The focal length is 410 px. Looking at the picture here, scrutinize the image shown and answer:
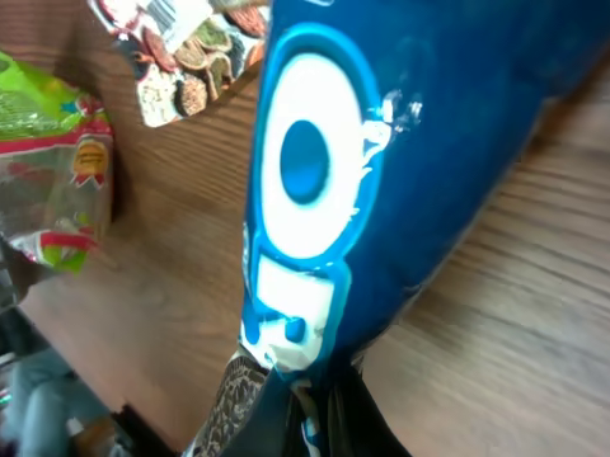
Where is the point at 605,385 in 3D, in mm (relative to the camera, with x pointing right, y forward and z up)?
(90, 120, -47)

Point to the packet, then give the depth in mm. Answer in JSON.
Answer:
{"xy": [381, 165], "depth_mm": 54}

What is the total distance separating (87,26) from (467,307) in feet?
0.86

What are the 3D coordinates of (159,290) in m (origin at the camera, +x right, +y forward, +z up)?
(-0.106, 0.302, -0.045)

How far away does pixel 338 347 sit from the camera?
6.9 centimetres

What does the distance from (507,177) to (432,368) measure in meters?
0.08

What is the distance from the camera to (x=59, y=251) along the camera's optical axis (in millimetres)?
224

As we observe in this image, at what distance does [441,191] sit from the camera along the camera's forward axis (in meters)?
0.06

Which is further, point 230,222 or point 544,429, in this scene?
point 230,222

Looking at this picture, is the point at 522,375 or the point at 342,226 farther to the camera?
the point at 522,375

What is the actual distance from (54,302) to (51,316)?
0.05m

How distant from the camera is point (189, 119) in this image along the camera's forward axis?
211mm

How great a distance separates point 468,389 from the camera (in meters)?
0.15

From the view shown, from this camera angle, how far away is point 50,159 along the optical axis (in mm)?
253

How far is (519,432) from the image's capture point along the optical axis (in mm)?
144

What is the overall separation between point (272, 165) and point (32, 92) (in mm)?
240

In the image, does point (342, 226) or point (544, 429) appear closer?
point (342, 226)

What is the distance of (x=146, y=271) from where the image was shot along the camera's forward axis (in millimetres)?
306
